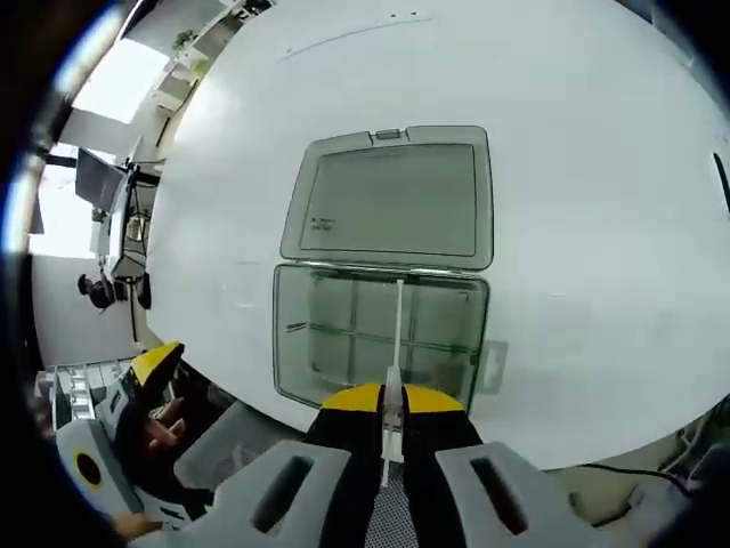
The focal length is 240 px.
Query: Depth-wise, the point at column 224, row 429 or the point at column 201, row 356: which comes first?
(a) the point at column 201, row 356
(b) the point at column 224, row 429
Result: (b)
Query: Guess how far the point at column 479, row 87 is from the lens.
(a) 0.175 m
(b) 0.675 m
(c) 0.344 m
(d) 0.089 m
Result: (a)
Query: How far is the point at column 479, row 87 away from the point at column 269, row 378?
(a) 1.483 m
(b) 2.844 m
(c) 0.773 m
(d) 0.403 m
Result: (d)
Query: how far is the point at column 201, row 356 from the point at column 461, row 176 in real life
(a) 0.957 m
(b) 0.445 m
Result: (b)
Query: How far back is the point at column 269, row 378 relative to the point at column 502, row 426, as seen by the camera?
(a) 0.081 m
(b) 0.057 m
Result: (a)
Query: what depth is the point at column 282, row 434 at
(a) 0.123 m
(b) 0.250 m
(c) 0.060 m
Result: (b)
